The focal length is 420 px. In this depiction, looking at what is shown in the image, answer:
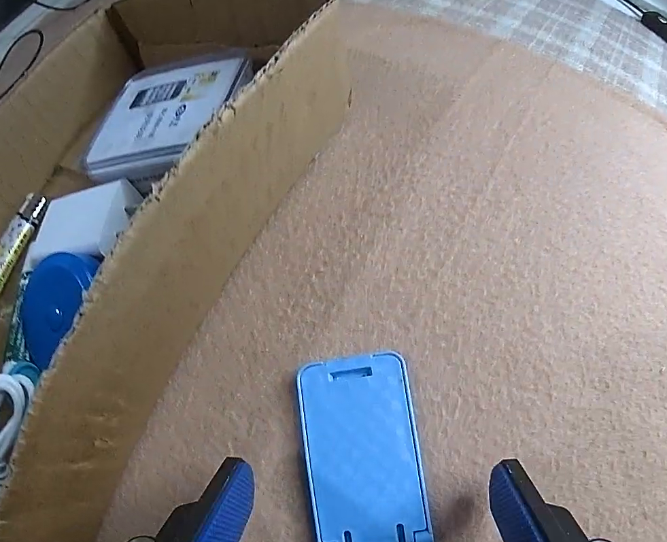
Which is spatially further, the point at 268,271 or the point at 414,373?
the point at 268,271

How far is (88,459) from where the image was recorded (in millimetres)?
102

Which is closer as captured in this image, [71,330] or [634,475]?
[71,330]

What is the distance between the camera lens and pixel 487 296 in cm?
14.2

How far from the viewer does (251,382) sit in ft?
0.460

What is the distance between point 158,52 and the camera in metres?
0.215

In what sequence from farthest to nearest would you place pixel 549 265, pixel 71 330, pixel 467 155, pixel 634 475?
pixel 467 155 > pixel 549 265 > pixel 634 475 > pixel 71 330

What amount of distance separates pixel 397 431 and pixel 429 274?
5.7 centimetres

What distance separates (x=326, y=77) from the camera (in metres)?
0.147

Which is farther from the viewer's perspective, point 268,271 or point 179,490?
point 268,271

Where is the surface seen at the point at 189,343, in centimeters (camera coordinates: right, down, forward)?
(-5.4, 2.5, 14.9)

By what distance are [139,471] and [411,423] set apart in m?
0.102

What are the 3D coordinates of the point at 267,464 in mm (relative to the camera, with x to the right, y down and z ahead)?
(-23, 63, 127)

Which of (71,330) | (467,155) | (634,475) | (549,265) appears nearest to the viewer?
(71,330)

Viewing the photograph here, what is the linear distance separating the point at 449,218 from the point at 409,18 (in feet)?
0.524

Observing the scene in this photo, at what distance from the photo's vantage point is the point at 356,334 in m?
0.143

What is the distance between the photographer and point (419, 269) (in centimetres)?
15.0

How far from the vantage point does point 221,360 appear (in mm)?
146

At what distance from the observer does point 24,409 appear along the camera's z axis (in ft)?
0.380

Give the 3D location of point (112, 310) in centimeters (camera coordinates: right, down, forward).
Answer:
(-5.6, 0.7, 9.5)

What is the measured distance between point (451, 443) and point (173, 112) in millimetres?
169

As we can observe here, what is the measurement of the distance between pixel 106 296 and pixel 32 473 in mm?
51

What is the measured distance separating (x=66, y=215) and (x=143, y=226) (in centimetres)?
9.7
